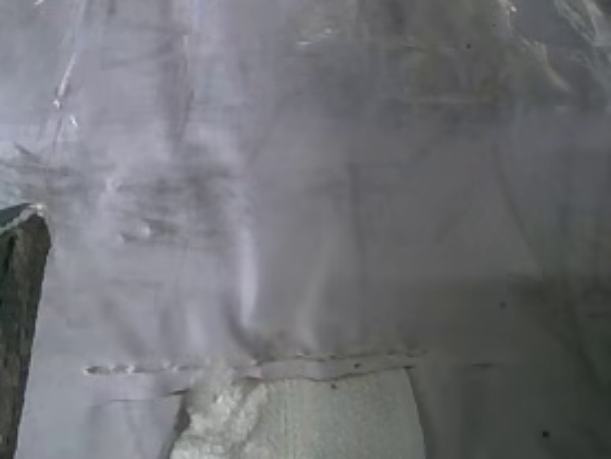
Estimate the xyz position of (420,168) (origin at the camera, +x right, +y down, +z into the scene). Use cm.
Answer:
(1.6, -0.9, 12.1)

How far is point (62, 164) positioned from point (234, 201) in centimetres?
2.5

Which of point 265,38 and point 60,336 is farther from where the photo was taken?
point 265,38

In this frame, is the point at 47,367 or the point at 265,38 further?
the point at 265,38

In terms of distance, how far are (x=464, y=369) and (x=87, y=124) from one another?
0.062m

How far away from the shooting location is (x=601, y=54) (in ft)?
0.437

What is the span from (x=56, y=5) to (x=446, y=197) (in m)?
0.074

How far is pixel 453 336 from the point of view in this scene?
4.15 inches

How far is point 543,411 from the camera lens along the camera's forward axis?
9.9cm

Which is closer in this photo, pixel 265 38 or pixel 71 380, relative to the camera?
pixel 71 380

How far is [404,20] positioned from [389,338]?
0.190ft

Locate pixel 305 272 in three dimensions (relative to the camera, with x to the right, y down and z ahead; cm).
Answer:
(0.0, 0.5, 11.0)

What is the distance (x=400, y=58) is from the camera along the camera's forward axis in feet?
0.437

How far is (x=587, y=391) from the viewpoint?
101mm

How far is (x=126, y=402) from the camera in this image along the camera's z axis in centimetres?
9.8

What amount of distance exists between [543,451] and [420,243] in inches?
1.17

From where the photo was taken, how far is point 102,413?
97 millimetres

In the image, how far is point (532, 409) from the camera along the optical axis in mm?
99

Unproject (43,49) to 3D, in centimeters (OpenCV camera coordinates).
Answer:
(-4.2, -2.9, 13.5)

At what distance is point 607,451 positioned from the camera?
0.314 ft

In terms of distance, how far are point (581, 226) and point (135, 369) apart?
59mm
